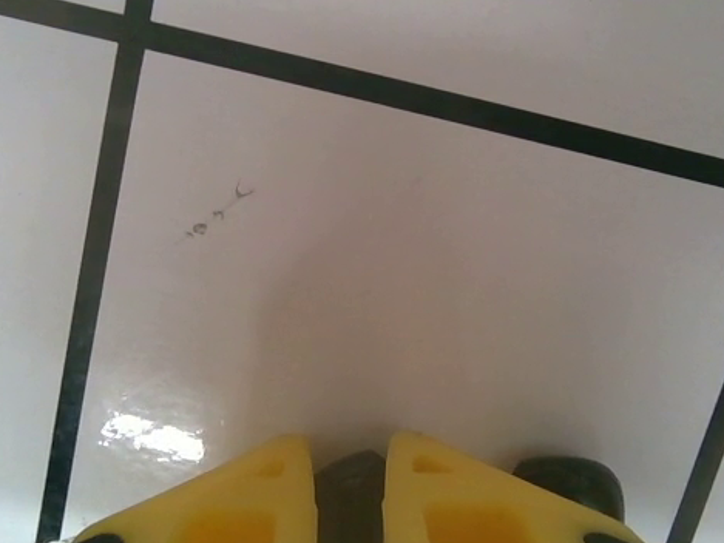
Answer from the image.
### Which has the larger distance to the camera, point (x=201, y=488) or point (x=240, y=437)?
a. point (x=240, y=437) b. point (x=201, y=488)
a. point (x=240, y=437)

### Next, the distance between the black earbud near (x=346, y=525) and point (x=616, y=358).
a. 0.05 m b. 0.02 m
a. 0.05 m

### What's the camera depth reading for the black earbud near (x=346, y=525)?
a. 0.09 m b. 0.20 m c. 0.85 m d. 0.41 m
a. 0.09 m

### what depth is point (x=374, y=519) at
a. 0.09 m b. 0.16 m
a. 0.09 m

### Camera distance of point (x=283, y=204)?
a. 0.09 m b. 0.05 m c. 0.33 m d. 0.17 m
a. 0.09 m

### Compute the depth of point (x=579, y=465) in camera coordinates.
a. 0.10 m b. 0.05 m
a. 0.10 m

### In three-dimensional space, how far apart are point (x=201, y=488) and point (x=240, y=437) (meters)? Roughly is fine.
0.02 m

